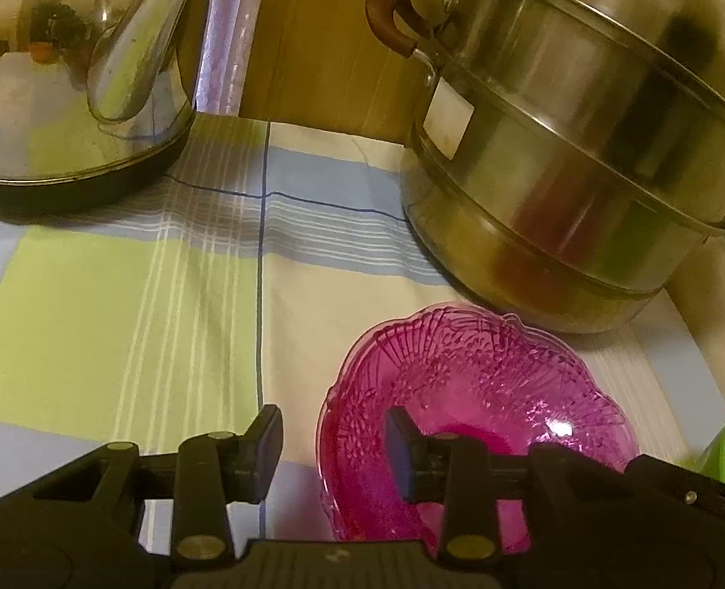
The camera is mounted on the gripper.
What is the true 3D distance from pixel (507, 72) to pixel (422, 317), in centimetres?

approx. 15.0 centimeters

What is the true 3D distance from pixel (79, 50) to pixel (268, 368), in centimetres?

approx. 21.7 centimeters

Is pixel (229, 450) less than 6.6 centimeters away from where the picture was taken? Reply YES or NO.

NO

Estimate depth: pixel (22, 444). Answer in centimetres.

approx. 17.2 centimeters

How far are pixel (22, 444) and pixel (402, 204) from each other, in centimetres?

approx. 31.8 centimeters

Could you figure out which of pixel (507, 72) and pixel (402, 204) is farther away?

pixel (402, 204)

depth from camera for pixel (268, 368)
Answer in centimetres.

approx. 25.4 centimeters

In this image, is pixel (79, 50) over 39 centimeters away from the camera? Reply YES or NO.

NO

